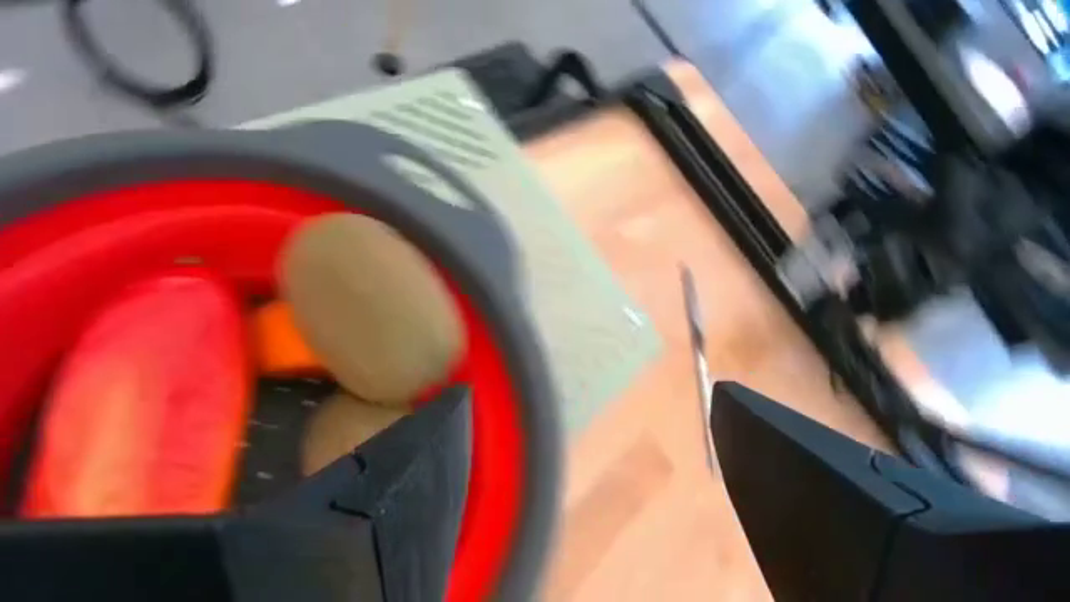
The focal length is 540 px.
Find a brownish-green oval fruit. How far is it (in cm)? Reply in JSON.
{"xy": [377, 318], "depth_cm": 17.8}
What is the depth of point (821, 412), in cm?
62.3
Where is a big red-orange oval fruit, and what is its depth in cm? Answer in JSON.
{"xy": [146, 403], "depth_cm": 15.8}
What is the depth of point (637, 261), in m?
0.581
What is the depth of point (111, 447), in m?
0.151
